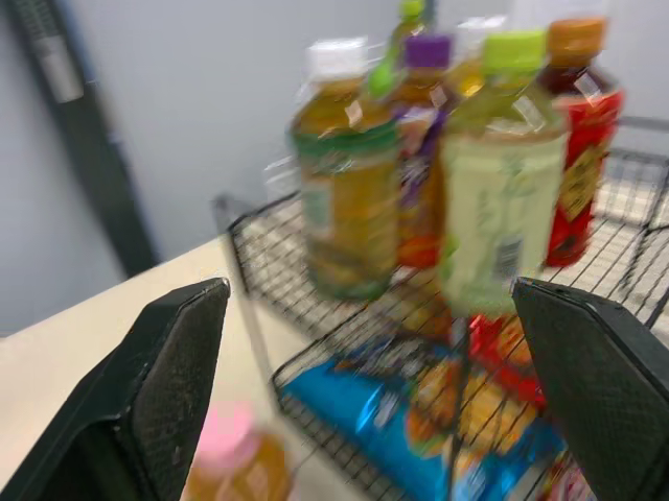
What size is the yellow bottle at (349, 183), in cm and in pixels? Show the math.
True size ~ 14.9 cm
Edge pixels: (331, 41), (365, 299)
Size in the image = sqrt((365 - 331)**2 + (299 - 41)**2) = 260 px
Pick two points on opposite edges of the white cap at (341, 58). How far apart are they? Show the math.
True size ~ 3.0 cm
Edge pixels: (309, 61), (366, 57)
Size in the image = sqrt((366 - 309)**2 + (61 - 57)**2) = 57 px
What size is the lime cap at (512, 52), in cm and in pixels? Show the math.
True size ~ 2.8 cm
Edge pixels: (483, 53), (544, 51)
Size in the image = sqrt((544 - 483)**2 + (53 - 51)**2) = 61 px
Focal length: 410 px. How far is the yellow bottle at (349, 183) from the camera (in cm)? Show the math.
Distance = focal length * true size / size in the image = 410 * 14.9 / 260 = 23.5 cm
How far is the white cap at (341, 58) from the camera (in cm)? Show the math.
Distance = focal length * true size / size in the image = 410 * 3.0 / 57 = 21.6 cm
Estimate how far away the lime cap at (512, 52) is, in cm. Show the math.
Distance = focal length * true size / size in the image = 410 * 2.8 / 61 = 18.8 cm
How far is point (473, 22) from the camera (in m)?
0.268
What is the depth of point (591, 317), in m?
0.073
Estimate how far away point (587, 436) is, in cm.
7.3
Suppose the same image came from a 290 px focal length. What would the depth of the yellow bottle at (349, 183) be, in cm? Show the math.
Distance = focal length * true size / size in the image = 290 * 14.9 / 260 = 16.6 cm
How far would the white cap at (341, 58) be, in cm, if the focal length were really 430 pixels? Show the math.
Distance = focal length * true size / size in the image = 430 * 3.0 / 57 = 22.6 cm
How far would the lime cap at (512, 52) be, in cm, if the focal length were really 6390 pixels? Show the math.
Distance = focal length * true size / size in the image = 6390 * 2.8 / 61 = 293.3 cm
